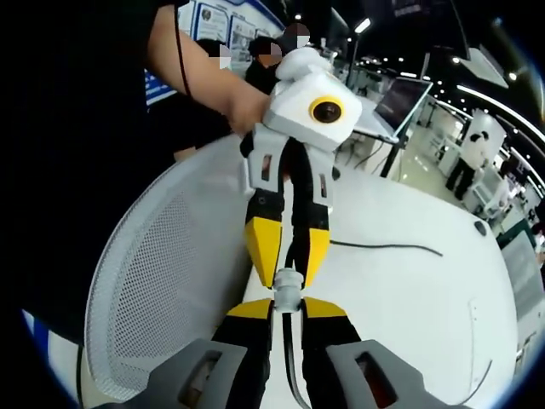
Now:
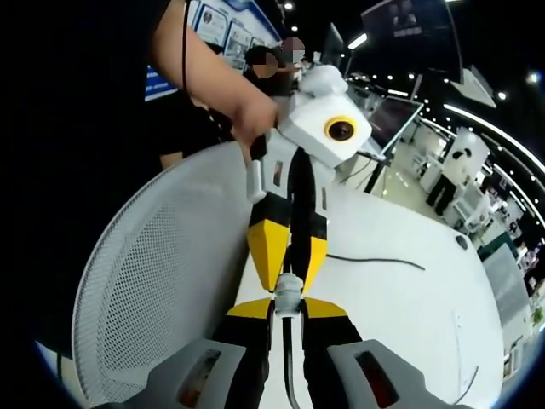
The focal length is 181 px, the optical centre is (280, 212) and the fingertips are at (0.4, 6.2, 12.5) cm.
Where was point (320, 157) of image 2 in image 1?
[313, 142]
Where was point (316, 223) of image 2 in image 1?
[315, 213]
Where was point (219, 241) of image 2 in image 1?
[230, 232]
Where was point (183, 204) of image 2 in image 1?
[193, 197]
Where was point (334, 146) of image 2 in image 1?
[323, 130]
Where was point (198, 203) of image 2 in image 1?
[209, 194]
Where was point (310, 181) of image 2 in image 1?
[306, 170]
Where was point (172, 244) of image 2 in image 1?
[182, 238]
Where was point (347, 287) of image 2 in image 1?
[361, 276]
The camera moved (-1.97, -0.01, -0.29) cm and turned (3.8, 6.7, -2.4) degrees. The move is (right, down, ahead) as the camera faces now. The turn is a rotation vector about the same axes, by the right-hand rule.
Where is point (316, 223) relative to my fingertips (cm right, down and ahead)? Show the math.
Match in image 1: (315, 213)
Lens distortion: small
With the camera's turn undone = (315, 213) rotated by (-3.8, -6.7, 2.4) degrees = (293, 226)
Shift in x = 293 - 316 = -23 px
Pixels from centre = 293 - 280 = 13 px
Depth = (focal length * move right - pixels from centre * move ahead) / shift = (181 * (-1.97) - 13 * (-0.29)) / (-23) = (-356.57 - (-3.77)) / (-23) = -352.8 / (-23) = 15.3 cm
Right of the camera = (x - centre x) * depth / focal length = (316 - 280) * 15.3 / 181 = 3.0 cm
Down from the camera = (y - centre y) * depth / focal length = (223 - 212) * 15.3 / 181 = 0.9 cm
From the fingertips = (right, down, depth) - fingertips = (3.0, 0.9, 15.3) - (0.4, 6.2, 12.5) = (2.6, -5.3, 2.8) cm
If I closed now, would that point be between the fingertips? no
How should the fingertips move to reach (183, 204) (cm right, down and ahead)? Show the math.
Match in image 1: (193, 197)
Lens distortion: too large to triangulate
Estimated depth ~ 22.9 cm
Right of the camera ~ -13.7 cm
Down from the camera ~ -1.0 cm
From the fingertips = (right, down, depth) - fingertips = (-13.7, -1.0, 22.9) - (0.4, 6.2, 12.5) = (-14.1, -7.2, 10.4) cm
If I closed now, would that point be between the fingertips? no
